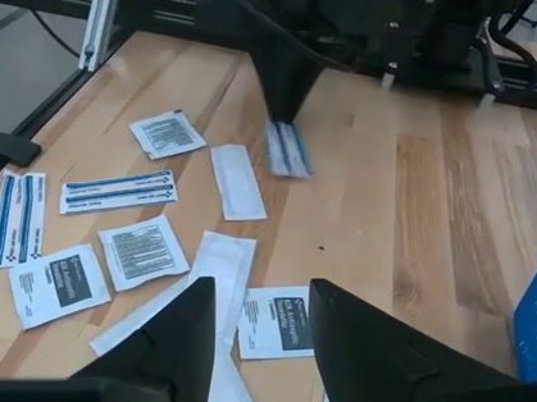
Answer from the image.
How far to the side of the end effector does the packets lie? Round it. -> 0.07 m to the left
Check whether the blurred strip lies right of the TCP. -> yes
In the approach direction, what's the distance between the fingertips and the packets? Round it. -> 0.17 m
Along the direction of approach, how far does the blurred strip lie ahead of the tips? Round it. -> 0.28 m
